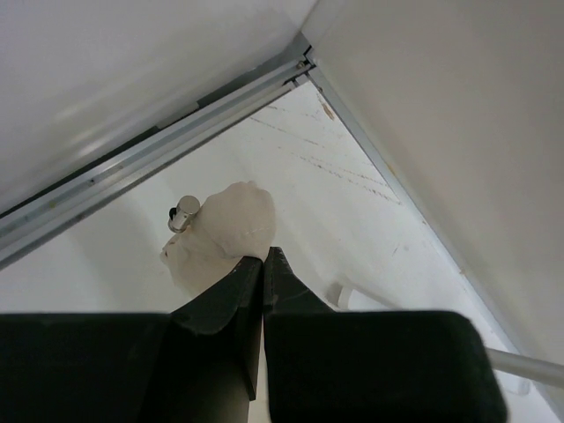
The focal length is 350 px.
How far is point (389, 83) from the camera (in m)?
0.48
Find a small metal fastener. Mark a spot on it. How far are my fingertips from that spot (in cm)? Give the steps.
Where the fingertips would meet: pixel (270, 254), depth ~ 14.9 cm
Small metal fastener: pixel (182, 218), depth ~ 14.8 cm
Ahead = object depth - fingertip depth = 14.8 - 14.9 = -0.1 cm
Right of the fingertips ~ -3.8 cm
Down from the fingertips ~ -1.5 cm
Distance = sqrt(ahead**2 + right**2 + down**2) = sqrt((-0.1)**2 + (-3.8)**2 + (-1.5)**2) = 4.1 cm
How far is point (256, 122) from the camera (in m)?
0.49
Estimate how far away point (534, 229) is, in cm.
45.1
